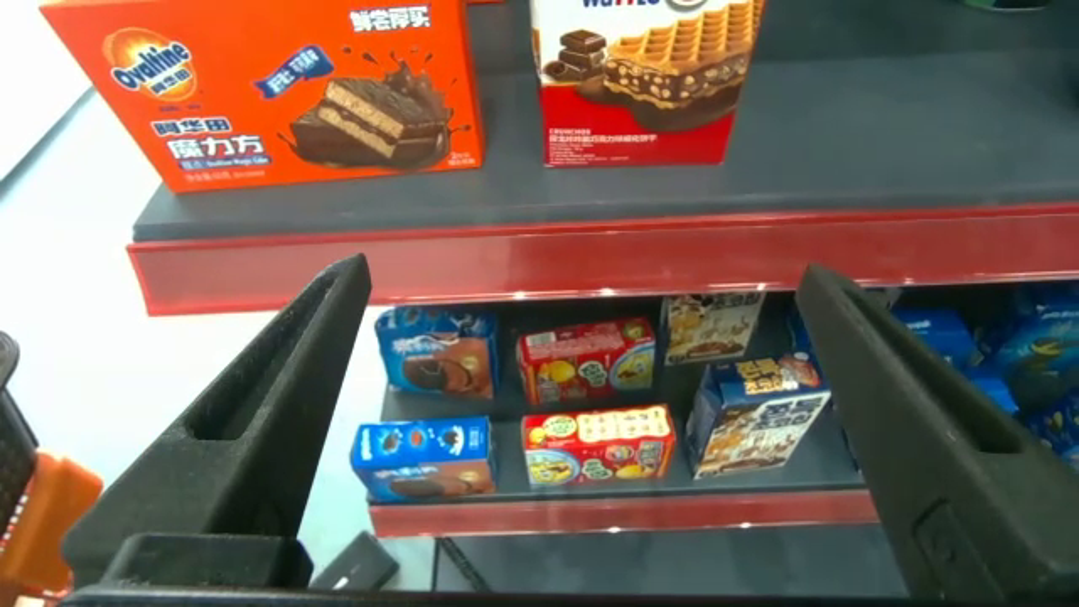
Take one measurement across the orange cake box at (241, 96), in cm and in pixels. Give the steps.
True span ≈ 17.4 cm
Edges: (101, 96), (476, 96)
Span in pixels = 476 − 101 = 375 px
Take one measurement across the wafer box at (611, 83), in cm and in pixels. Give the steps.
True span ≈ 9.3 cm
Edges: (540, 83), (742, 83)
Span in pixels = 742 − 540 = 202 px
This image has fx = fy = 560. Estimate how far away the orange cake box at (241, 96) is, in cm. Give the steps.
Depth = focal length × true span ÷ span in pixels = 560 × 17.4 ÷ 375 = 26.0 cm
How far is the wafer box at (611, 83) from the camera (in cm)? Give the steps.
Depth = focal length × true span ÷ span in pixels = 560 × 9.3 ÷ 202 = 25.8 cm
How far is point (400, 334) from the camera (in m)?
0.608
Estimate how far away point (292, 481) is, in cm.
9.1
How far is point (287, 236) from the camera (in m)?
0.281
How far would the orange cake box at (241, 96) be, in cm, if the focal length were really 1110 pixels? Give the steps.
Depth = focal length × true span ÷ span in pixels = 1110 × 17.4 ÷ 375 = 51.5 cm
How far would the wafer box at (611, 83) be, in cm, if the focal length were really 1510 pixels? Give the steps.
Depth = focal length × true span ÷ span in pixels = 1510 × 9.3 ÷ 202 = 69.5 cm
